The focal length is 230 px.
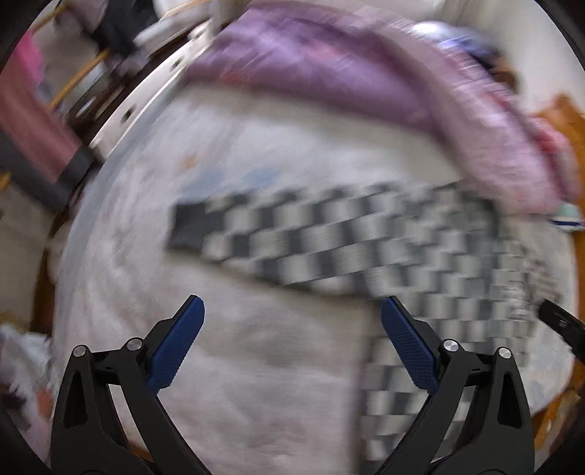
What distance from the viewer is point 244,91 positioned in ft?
1.708

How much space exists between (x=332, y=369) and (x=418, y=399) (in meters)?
0.184

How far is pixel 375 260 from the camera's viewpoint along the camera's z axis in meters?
0.363

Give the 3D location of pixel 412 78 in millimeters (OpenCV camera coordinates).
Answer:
(385, -518, 498)

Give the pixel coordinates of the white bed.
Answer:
[256,401]

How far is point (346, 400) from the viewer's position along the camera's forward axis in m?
0.272

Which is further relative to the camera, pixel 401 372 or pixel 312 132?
pixel 312 132

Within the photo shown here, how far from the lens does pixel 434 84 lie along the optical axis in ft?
1.515

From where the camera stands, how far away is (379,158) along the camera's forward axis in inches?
17.92

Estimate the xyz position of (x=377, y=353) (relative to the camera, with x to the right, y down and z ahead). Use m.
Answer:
(0.133, 0.173, 0.302)

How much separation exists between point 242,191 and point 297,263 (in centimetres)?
16.2

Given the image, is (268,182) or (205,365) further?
(268,182)

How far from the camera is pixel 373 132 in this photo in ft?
1.609

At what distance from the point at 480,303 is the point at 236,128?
2.203 feet

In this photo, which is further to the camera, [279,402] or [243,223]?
[243,223]

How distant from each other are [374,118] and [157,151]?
550 millimetres

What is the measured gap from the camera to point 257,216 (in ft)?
1.239

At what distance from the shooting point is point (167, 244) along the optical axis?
1.137 feet
